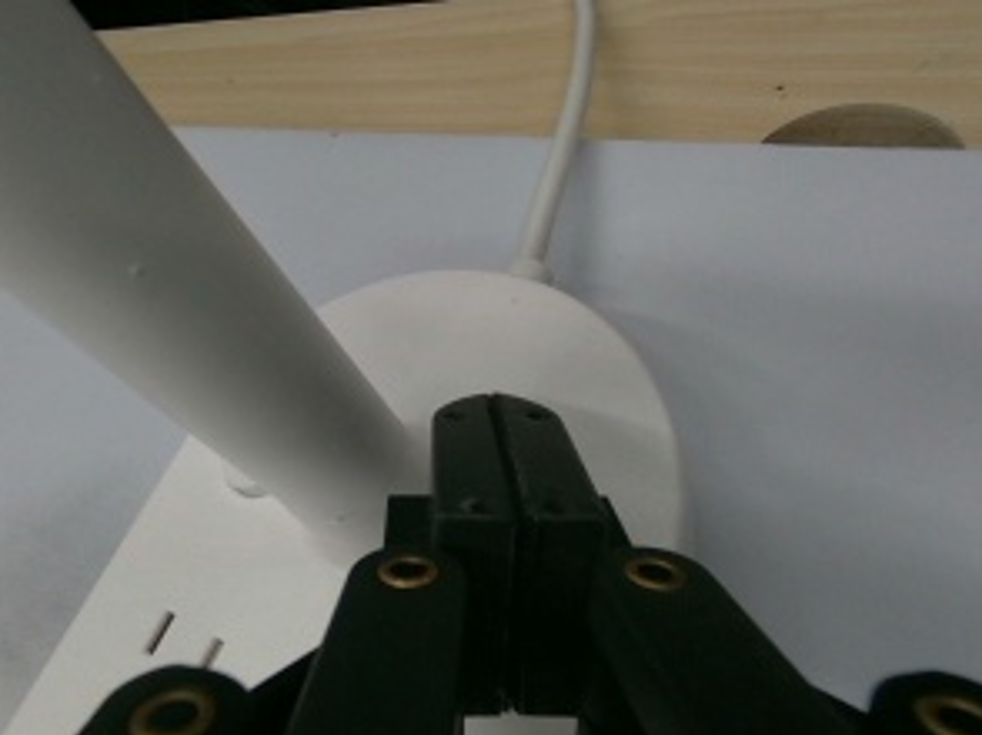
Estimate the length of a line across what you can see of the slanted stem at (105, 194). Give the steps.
Actual span ≈ 2.1 cm
Edge pixels: (21, 301), (162, 123)
Span in the image = sqrt((162 - 21)^2 + (301 - 123)^2) = 227 px
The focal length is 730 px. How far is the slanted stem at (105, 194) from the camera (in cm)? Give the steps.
Depth = focal length * actual span / span in the image = 730 * 2.1 / 227 = 6.8 cm
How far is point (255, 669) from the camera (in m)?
0.11
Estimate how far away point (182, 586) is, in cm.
13.2
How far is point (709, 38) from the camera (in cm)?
23.0
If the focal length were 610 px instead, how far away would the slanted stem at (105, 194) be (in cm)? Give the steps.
Depth = focal length * actual span / span in the image = 610 * 2.1 / 227 = 5.6 cm
